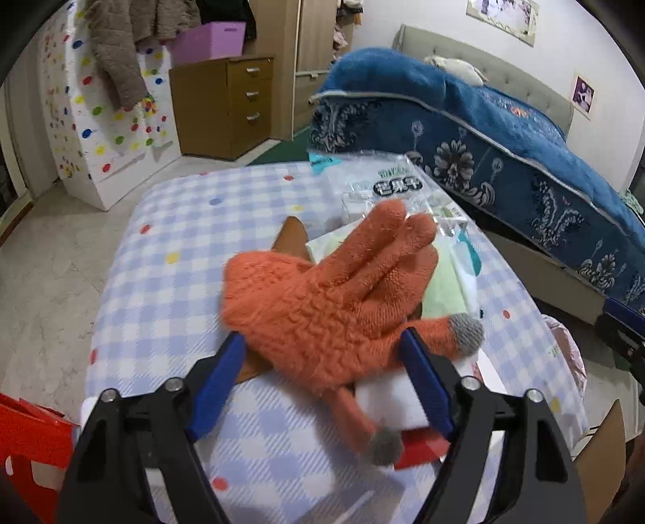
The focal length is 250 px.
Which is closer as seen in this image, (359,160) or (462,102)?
(359,160)

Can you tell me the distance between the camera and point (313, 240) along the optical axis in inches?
6.18

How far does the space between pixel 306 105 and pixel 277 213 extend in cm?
155.4

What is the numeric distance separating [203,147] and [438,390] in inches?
59.73

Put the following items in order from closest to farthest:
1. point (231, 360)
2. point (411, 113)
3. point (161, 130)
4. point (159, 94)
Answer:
1. point (231, 360)
2. point (411, 113)
3. point (159, 94)
4. point (161, 130)

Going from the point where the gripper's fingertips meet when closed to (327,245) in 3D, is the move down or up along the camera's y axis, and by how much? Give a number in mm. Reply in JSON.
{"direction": "up", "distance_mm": 51}

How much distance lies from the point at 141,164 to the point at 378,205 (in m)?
1.444

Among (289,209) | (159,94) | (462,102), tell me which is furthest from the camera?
(159,94)

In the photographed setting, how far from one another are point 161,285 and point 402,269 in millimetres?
187

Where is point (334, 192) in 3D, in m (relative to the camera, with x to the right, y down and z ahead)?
(0.010, -0.062, 0.185)

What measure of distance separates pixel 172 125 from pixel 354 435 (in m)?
1.616

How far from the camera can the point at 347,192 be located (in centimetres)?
18.4

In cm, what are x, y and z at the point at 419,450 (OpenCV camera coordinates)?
(5.8, 10.7, 11.3)

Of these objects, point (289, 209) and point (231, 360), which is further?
point (289, 209)

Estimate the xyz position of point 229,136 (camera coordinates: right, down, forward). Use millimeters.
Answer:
(-476, -706, 1086)

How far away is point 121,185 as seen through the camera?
3.020 ft

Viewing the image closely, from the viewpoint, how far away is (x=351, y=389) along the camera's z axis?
4.69 inches

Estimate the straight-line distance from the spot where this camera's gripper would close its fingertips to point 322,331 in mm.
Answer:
10

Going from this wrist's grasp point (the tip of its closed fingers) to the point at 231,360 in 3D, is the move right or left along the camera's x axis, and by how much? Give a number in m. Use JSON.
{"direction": "left", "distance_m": 0.038}

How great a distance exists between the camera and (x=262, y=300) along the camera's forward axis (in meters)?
0.135

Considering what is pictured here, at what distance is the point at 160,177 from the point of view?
43.12 inches

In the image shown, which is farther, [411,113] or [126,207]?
[126,207]

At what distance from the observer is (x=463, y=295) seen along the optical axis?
0.133 m

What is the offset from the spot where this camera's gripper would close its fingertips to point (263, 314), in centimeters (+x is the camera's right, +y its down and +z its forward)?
(-3.1, -1.2, 0.1)

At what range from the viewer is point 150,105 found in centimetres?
84.5

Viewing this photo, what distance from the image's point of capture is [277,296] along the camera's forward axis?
0.134 m

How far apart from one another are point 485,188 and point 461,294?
448 mm
